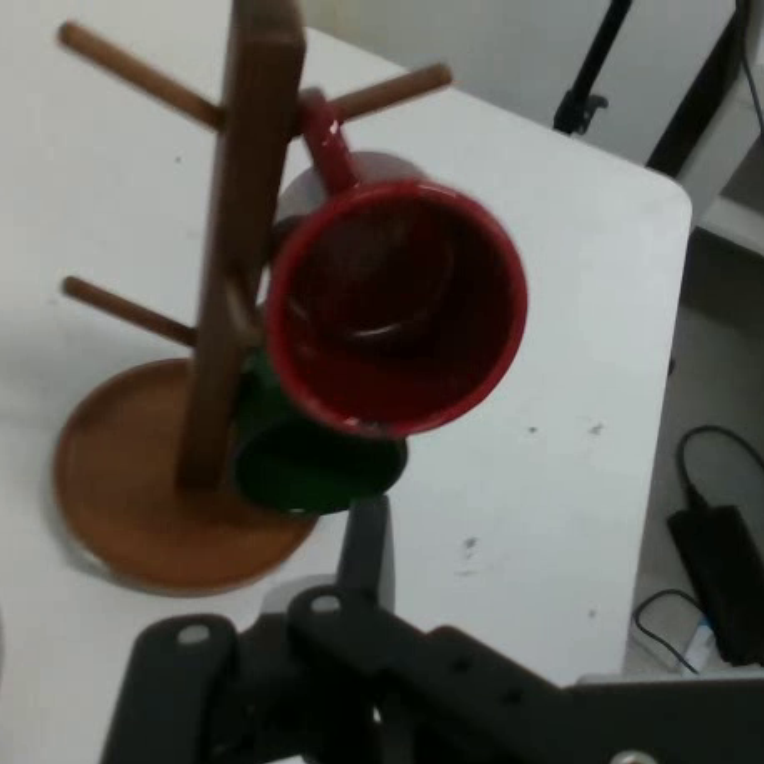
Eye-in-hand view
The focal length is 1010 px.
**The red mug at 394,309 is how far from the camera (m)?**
It's roughly 0.459 metres from the lens.

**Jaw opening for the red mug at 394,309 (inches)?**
About 3.7 inches across.

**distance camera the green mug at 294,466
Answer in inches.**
It's 20.8 inches away.

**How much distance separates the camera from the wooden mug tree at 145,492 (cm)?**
Estimated at 55.0 centimetres.

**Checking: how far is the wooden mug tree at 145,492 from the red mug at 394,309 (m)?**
It's about 0.190 metres.

